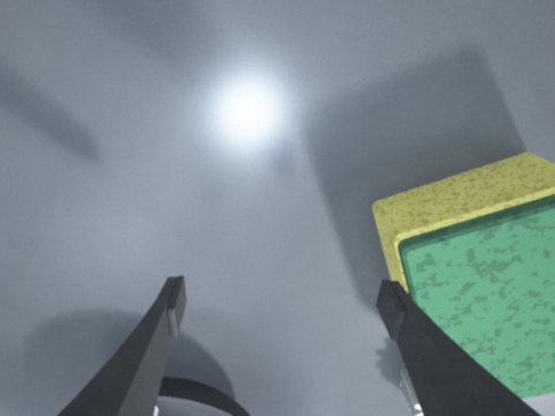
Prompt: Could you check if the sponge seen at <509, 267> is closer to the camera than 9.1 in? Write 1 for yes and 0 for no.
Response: 1

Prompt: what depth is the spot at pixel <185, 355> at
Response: About 17 cm from the camera.

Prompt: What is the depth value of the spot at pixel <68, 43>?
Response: Somewhere near 10 cm.

